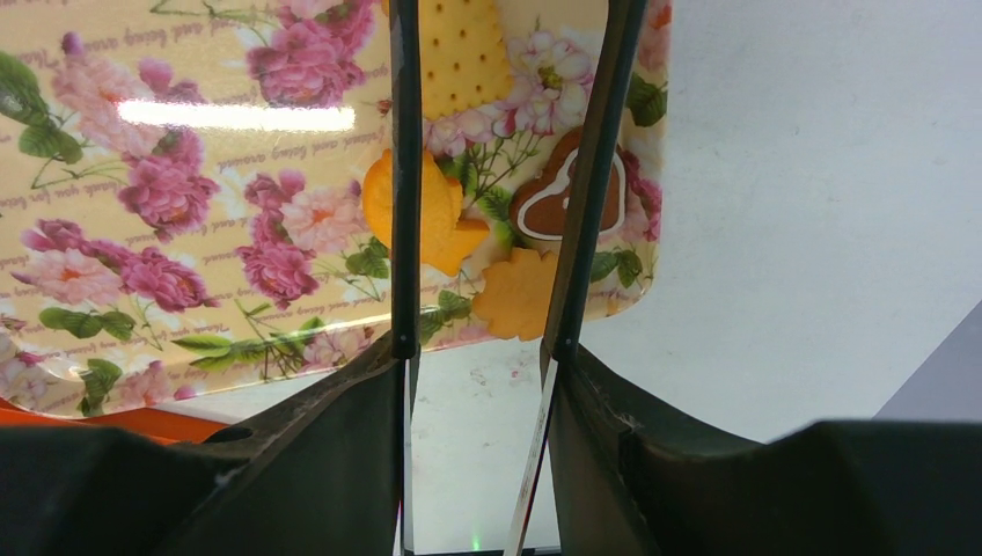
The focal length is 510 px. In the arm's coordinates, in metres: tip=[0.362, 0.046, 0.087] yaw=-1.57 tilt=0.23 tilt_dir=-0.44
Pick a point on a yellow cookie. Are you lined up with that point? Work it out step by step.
Yellow cookie: at (515, 295)
Going straight down, the gripper lands at: (464, 229)
Offset right in the image ≈ 0.021 m
Offset up in the image ≈ -0.033 m
Image right, in the arm's axes = (cos(yaw), sin(yaw)) = (cos(-1.57), sin(-1.57)) = (0.001, -1.000)
Image up, in the arm's axes = (-sin(yaw), cos(yaw)) = (1.000, 0.001)
Move = offset right * image right + offset up * image up = 0.021 * (0.001, -1.000) + (-0.033) * (1.000, 0.001) = (-0.033, -0.021) m
Goal = tip + move = (0.362, 0.046) + (-0.033, -0.021) = (0.329, 0.025) m
Distance to move = sqrt((-0.033)^2 + (-0.021)^2) = 0.039 m
Lined up (within 0.02 m)? 0.039 >= 0.02, so no
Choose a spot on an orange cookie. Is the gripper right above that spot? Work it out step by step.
Orange cookie: at (438, 213)
Going straight down, the gripper lands at: (464, 229)
Offset right in the image ≈ -0.009 m
Offset up in the image ≈ 0.011 m
Image right, in the arm's axes = (cos(yaw), sin(yaw)) = (cos(-1.57), sin(-1.57)) = (0.001, -1.000)
Image up, in the arm's axes = (-sin(yaw), cos(yaw)) = (1.000, 0.001)
Move = offset right * image right + offset up * image up = -0.009 * (0.001, -1.000) + 0.011 * (1.000, 0.001) = (0.011, 0.009) m
Goal = tip + move = (0.362, 0.046) + (0.011, 0.009) = (0.373, 0.055) m
Distance to move = sqrt(0.011^2 + 0.009^2) = 0.014 m
Lined up (within 0.02 m)? 0.014 < 0.02, so yes
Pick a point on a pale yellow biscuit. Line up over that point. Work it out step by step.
Pale yellow biscuit: at (463, 52)
Going straight down, the gripper lands at: (464, 229)
Offset right in the image ≈ 0.002 m
Offset up in the image ≈ 0.065 m
Image right, in the arm's axes = (cos(yaw), sin(yaw)) = (cos(-1.57), sin(-1.57)) = (0.001, -1.000)
Image up, in the arm's axes = (-sin(yaw), cos(yaw)) = (1.000, 0.001)
Move = offset right * image right + offset up * image up = 0.002 * (0.001, -1.000) + 0.065 * (1.000, 0.001) = (0.065, -0.002) m
Goal = tip + move = (0.362, 0.046) + (0.065, -0.002) = (0.427, 0.044) m
Distance to move = sqrt(0.065^2 + (-0.002)^2) = 0.065 m
Lined up before the move (within 0.02 m)? 0.065 >= 0.02, so no
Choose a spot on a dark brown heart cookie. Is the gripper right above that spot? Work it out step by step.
Dark brown heart cookie: at (547, 216)
Going straight down, the gripper lands at: (464, 229)
Offset right in the image ≈ 0.033 m
Offset up in the image ≈ 0.004 m
Image right, in the arm's axes = (cos(yaw), sin(yaw)) = (cos(-1.57), sin(-1.57)) = (0.001, -1.000)
Image up, in the arm's axes = (-sin(yaw), cos(yaw)) = (1.000, 0.001)
Move = offset right * image right + offset up * image up = 0.033 * (0.001, -1.000) + 0.004 * (1.000, 0.001) = (0.004, -0.033) m
Goal = tip + move = (0.362, 0.046) + (0.004, -0.033) = (0.366, 0.013) m
Distance to move = sqrt(0.004^2 + (-0.033)^2) = 0.033 m
Lined up (within 0.02 m)? 0.033 >= 0.02, so no
